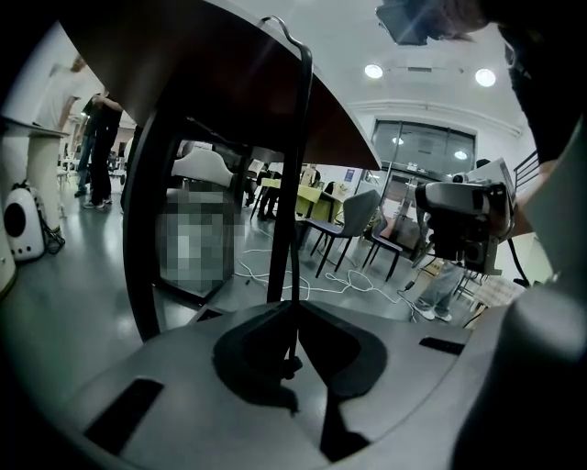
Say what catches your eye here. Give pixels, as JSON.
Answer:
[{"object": "dark table", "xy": [229, 83]}]

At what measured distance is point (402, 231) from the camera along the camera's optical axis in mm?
3502

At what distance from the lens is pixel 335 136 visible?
26.0 centimetres

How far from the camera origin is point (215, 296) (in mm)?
640

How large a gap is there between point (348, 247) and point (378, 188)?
2874 millimetres

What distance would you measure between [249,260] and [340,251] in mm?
1506

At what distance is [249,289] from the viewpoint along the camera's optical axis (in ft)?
2.55

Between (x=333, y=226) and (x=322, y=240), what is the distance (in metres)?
1.01

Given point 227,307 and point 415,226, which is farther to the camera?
point 415,226

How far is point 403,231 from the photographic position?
137.01 inches

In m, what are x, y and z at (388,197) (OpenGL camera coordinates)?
(2.968, 1.187, -3.761)

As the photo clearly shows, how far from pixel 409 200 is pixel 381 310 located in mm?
3982

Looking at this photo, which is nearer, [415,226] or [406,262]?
[406,262]

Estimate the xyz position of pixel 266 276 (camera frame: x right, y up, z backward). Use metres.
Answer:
(-0.187, -0.287, -0.940)

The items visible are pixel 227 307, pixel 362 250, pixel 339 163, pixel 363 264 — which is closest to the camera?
pixel 339 163

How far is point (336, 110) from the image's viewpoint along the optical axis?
0.563 ft

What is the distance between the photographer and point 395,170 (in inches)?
138.52

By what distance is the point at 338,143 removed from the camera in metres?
0.29
